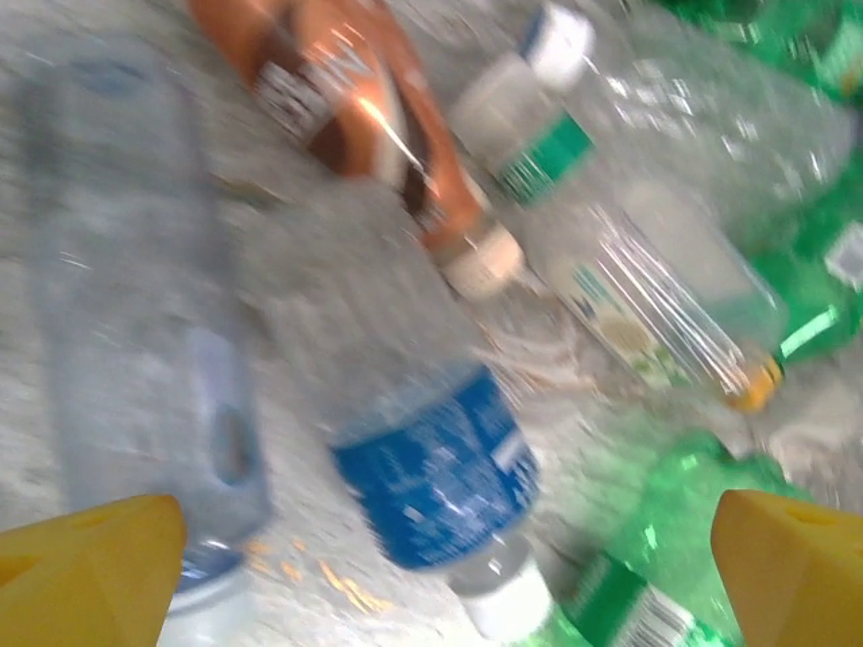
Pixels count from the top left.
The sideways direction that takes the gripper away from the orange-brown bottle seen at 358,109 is right.
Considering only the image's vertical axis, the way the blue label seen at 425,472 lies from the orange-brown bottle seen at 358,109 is down.
